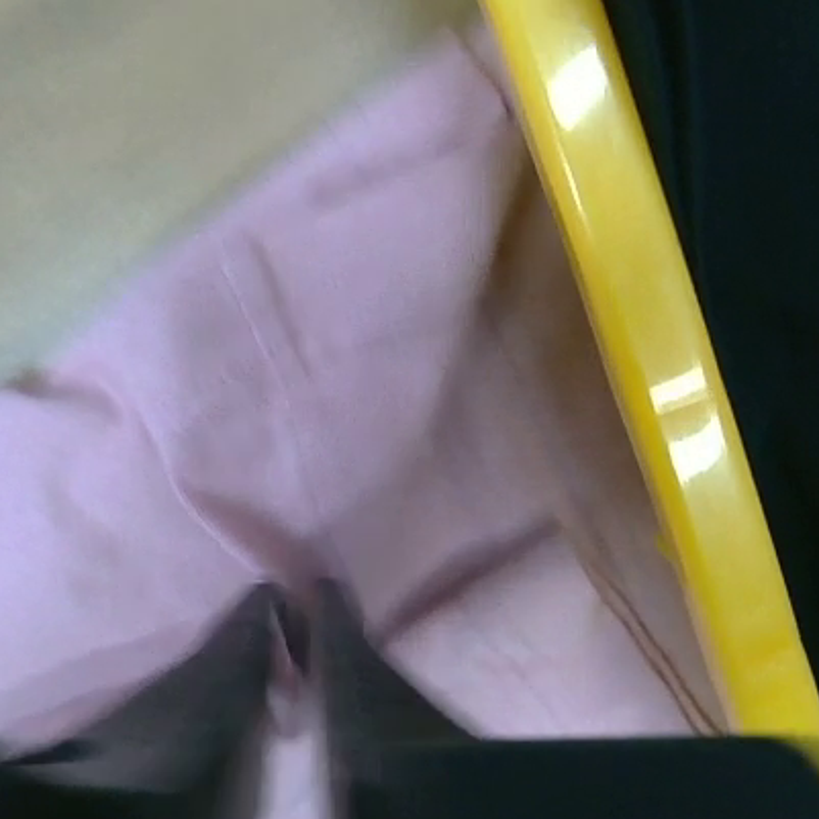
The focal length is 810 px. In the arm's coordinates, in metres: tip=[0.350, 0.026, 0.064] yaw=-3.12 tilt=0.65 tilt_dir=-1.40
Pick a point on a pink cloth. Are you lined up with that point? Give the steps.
Pink cloth: at (352, 389)
Spot straight below the gripper: (315, 549)
Gap right in the picture: about 0.009 m
Gap up in the picture: about 0.035 m
Picture right, in the arm's axes = (cos(yaw), sin(yaw)) = (cos(-3.12), sin(-3.12)) = (-1.000, -0.022)
Picture up, in the arm's axes = (-sin(yaw), cos(yaw)) = (0.022, -1.000)
Move = gap right * picture right + gap up * picture up = 0.009 * (-1.000, -0.022) + 0.035 * (0.022, -1.000) = (-0.008, -0.035) m
Target = tip + move = (0.350, 0.026) + (-0.008, -0.035) = (0.342, -0.009) m
Distance to move = sqrt((-0.008)^2 + (-0.035)^2) = 0.036 m
Lined up (within 0.02 m)? 0.036 >= 0.02, so no
